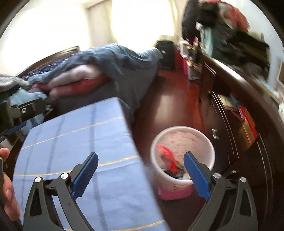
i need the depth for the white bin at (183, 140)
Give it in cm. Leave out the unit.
43.4
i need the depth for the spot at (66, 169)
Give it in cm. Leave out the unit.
22.3
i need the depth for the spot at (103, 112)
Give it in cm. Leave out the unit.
39.6
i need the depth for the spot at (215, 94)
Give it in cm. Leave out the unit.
69.0
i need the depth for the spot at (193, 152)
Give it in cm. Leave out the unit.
43.3
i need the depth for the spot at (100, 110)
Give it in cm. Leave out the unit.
41.1
